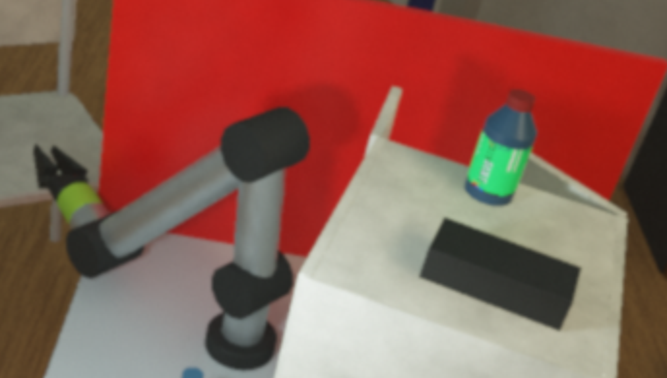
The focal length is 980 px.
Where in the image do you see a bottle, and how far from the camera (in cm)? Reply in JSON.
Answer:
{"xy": [503, 152], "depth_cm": 110.2}

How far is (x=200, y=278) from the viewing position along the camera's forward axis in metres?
1.711

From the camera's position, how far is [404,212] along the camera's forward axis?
1.090m

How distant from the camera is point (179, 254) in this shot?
69.02 inches

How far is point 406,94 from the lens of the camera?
1.640m

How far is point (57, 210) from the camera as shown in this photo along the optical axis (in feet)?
8.687

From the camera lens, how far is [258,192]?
1397 mm

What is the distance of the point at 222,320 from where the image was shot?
5.169 feet

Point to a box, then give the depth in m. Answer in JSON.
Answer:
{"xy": [501, 274], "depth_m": 0.959}
